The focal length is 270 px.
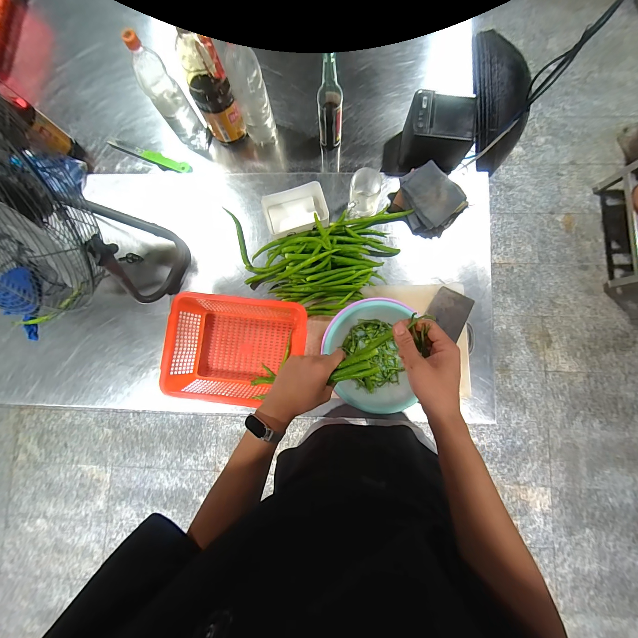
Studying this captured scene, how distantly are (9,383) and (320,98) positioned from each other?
1195mm

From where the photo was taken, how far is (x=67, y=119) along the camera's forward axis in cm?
90.3

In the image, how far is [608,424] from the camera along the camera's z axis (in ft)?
4.662

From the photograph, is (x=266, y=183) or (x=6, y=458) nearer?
(x=266, y=183)

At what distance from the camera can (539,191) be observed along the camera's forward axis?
1585 mm

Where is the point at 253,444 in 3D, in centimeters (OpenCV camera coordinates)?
(-9.7, 18.5, 39.7)

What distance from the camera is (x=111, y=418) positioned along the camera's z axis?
155.5 cm

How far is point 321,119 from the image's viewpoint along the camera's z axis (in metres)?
0.734

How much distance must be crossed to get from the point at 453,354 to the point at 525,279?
1.557 m

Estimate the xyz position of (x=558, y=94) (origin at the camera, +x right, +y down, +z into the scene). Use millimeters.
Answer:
(1505, -1410, 1693)

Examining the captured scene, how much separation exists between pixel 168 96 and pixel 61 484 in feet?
6.641

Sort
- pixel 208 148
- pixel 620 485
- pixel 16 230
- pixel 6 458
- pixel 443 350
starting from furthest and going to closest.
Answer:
pixel 6 458, pixel 620 485, pixel 208 148, pixel 16 230, pixel 443 350

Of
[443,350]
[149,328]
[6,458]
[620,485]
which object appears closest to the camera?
[443,350]

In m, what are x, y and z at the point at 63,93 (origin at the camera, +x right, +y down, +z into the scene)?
(-0.911, -0.804, 0.957)

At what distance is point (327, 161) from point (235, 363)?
26.80 inches

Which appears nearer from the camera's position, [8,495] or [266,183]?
[266,183]

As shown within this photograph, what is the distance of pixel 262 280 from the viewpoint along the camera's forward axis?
776 mm

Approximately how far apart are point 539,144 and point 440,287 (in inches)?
66.08

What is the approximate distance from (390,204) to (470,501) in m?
0.708

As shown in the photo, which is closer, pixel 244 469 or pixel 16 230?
pixel 244 469

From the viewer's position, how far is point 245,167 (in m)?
0.836

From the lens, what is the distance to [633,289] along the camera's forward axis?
141.3 cm

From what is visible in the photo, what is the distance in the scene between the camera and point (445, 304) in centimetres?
71.7
